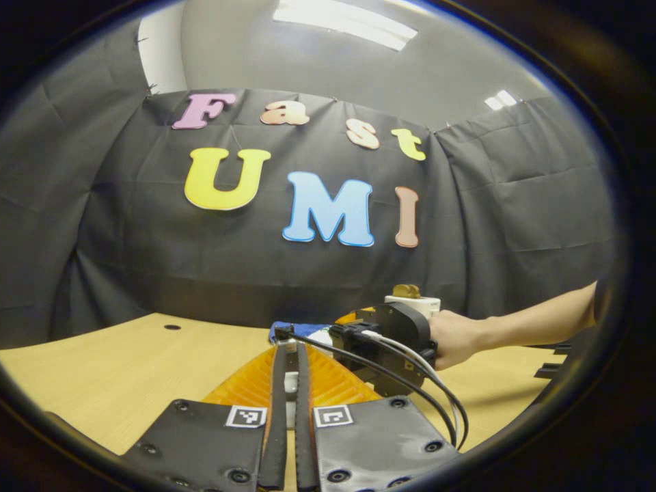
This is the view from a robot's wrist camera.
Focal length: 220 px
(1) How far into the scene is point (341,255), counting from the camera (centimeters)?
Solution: Depth: 86.8 cm.
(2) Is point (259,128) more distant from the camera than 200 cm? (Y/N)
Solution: N
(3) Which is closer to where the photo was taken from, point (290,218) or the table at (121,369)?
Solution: The table at (121,369) is in front.
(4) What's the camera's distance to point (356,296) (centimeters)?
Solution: Depth: 86.8 cm.
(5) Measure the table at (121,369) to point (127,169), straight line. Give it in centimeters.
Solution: I get 97.5 cm.
